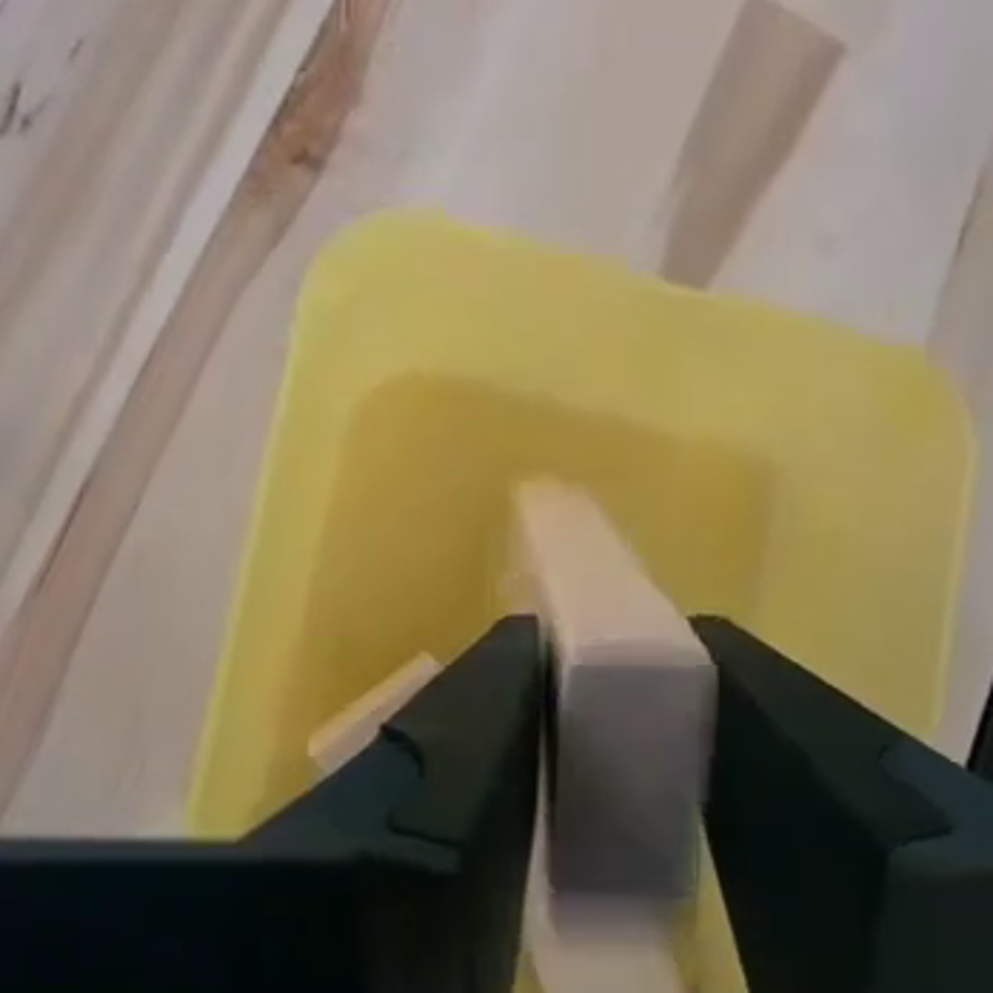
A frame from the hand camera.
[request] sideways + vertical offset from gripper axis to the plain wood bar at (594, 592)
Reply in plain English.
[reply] 0.2 inches to the left and 0.4 inches up, roughly.
